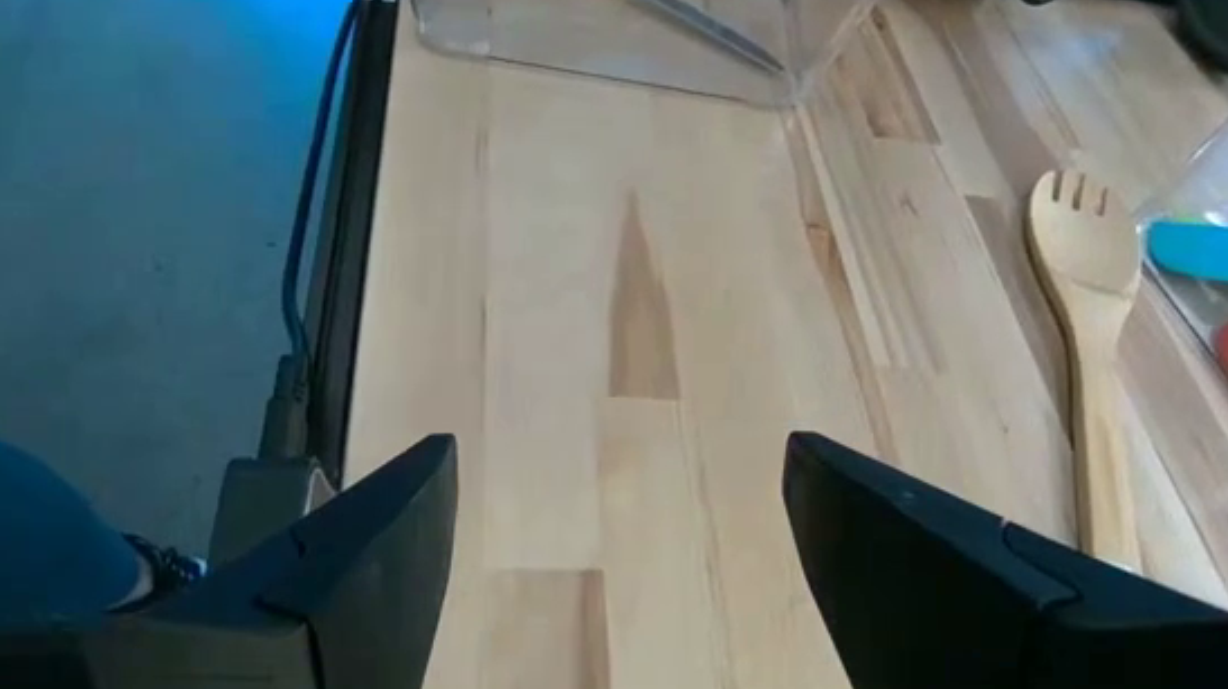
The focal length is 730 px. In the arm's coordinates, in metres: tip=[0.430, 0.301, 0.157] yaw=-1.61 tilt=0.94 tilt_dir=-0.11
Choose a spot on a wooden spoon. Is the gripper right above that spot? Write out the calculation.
Wooden spoon: pixel (1085, 254)
Going straight down, the gripper lands at: (549, 650)
Offset right in the picture ≈ 0.285 m
Offset up in the picture ≈ 0.201 m
Picture right, in the arm's axes = (cos(yaw), sin(yaw)) = (cos(-1.61), sin(-1.61)) = (-0.039, -0.999)
Picture up, in the arm's axes = (-sin(yaw), cos(yaw)) = (0.999, -0.039)
Move = offset right × picture right + offset up × picture up = 0.285 × (-0.039, -0.999) + 0.201 × (0.999, -0.039) = (0.190, -0.293) m
New position = tip + move = (0.430, 0.301) + (0.190, -0.293) = (0.620, 0.008) m
Length of the move = √(0.190² + (-0.293)²) = 0.349 m
Lined up (within 0.02 m)? 0.349 ≥ 0.02, so no
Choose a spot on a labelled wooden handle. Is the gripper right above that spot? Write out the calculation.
Labelled wooden handle: pixel (1101, 465)
Going straight down, the gripper lands at: (549, 650)
Offset right in the picture ≈ 0.243 m
Offset up in the picture ≈ 0.080 m
Picture right, in the arm's axes = (cos(yaw), sin(yaw)) = (cos(-1.61), sin(-1.61)) = (-0.039, -0.999)
Picture up, in the arm's axes = (-sin(yaw), cos(yaw)) = (0.999, -0.039)
Move = offset right × picture right + offset up × picture up = 0.243 × (-0.039, -0.999) + 0.080 × (0.999, -0.039) = (0.070, -0.246) m
New position = tip + move = (0.430, 0.301) + (0.070, -0.246) = (0.500, 0.055) m
Length of the move = √(0.070² + (-0.246)²) = 0.256 m
Lined up (within 0.02 m)? 0.256 ≥ 0.02, so no
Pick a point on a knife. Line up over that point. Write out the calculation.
Knife: pixel (726, 41)
Going straight down, the gripper lands at: (549, 650)
Offset right in the picture ≈ 0.103 m
Offset up in the picture ≈ 0.340 m
Picture right, in the arm's axes = (cos(yaw), sin(yaw)) = (cos(-1.61), sin(-1.61)) = (-0.039, -0.999)
Picture up, in the arm's axes = (-sin(yaw), cos(yaw)) = (0.999, -0.039)
Move = offset right × picture right + offset up × picture up = 0.103 × (-0.039, -0.999) + 0.340 × (0.999, -0.039) = (0.336, -0.116) m
New position = tip + move = (0.430, 0.301) + (0.336, -0.116) = (0.766, 0.185) m
Length of the move = √(0.336² + (-0.116)²) = 0.355 m
Lined up before moving (within 0.02 m)? 0.355 ≥ 0.02, so no
